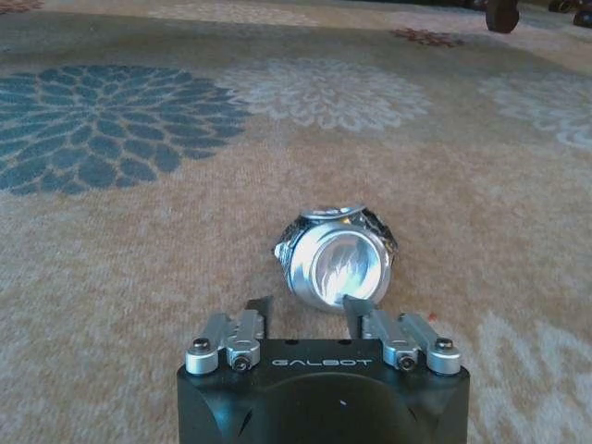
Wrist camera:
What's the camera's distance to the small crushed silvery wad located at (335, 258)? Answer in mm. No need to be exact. 237mm
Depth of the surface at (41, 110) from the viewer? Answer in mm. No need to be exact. 448mm
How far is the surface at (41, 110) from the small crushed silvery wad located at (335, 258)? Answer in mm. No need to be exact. 435mm
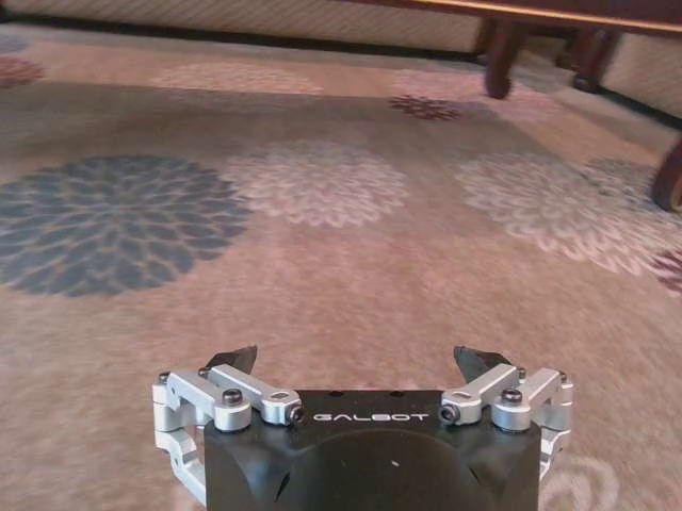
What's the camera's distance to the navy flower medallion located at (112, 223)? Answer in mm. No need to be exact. 603mm
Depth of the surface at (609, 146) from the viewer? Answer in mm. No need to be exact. 1144mm
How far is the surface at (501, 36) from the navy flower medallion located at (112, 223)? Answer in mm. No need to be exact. 1279mm
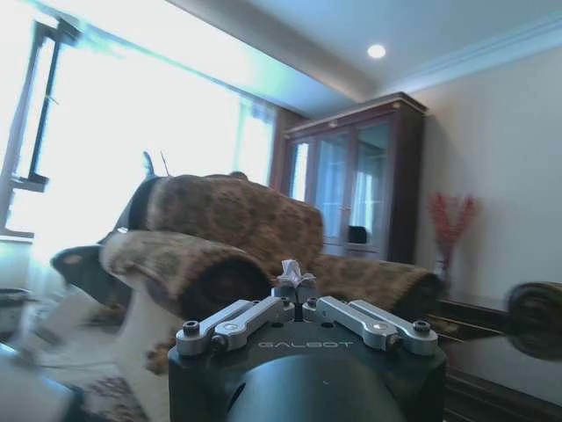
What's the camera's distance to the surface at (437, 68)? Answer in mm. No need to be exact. 2940mm
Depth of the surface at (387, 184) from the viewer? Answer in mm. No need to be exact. 2718mm
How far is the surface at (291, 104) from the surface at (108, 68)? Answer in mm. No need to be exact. 1838mm
